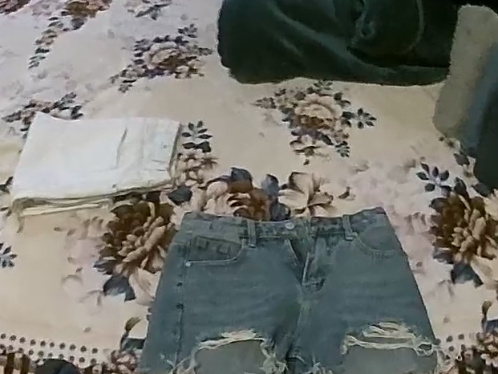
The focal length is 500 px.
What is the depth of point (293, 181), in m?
0.953
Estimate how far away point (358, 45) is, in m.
1.026
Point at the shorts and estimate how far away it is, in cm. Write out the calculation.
Position in the image: (289, 309)
Opposite edges: (149, 314), (426, 308)
Size in the image = √((426 - 149)² + (314 - 308)²) = 277 px
Physical size ≈ 46.6 cm
Depth = focal length · physical size / size in the image = 500 · 46.6 / 277 = 84.1 cm
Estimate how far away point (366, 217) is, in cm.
90.7
